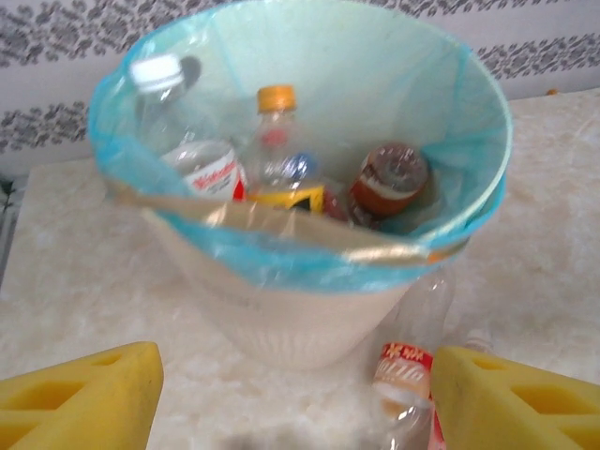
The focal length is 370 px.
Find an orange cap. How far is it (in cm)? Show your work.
Location: (277, 97)
Edge pixels: (258, 100), (294, 95)
Size in the image = sqrt((294 - 258)**2 + (100 - 95)**2) = 36 px
Actual size ~ 2.8 cm
Distance from the camera = focal length * actual size / size in the image = 370 * 2.8 / 36 = 28.8 cm
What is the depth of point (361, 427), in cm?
39.4
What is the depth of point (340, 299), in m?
0.209
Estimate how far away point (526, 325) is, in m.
0.458
